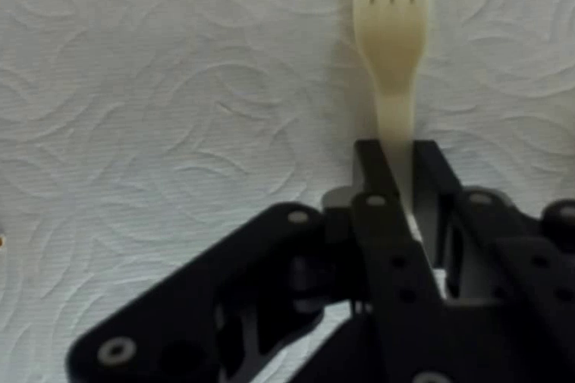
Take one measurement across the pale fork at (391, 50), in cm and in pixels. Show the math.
Real size ≈ 2.0 cm
Edge pixels: (358, 49), (424, 52)
Size in pixels = √((424 − 358)² + (52 − 49)²) = 66 px
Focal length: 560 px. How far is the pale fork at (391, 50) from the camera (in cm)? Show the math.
Depth = focal length × real size / size in pixels = 560 × 2.0 / 66 = 17.0 cm
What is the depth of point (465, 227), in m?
0.123
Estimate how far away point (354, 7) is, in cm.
17.0
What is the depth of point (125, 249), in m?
0.180
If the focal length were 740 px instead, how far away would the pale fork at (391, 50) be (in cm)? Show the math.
Depth = focal length × real size / size in pixels = 740 × 2.0 / 66 = 22.4 cm
